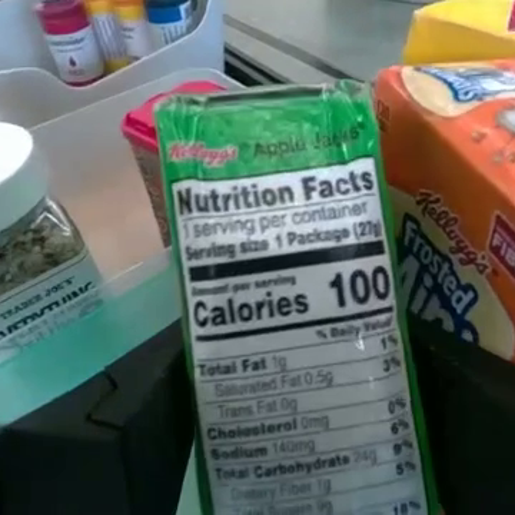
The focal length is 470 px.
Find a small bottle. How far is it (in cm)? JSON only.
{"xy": [70, 37], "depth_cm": 34.5}
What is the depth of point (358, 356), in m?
0.08
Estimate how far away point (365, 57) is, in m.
2.46
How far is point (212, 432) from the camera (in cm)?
7.7
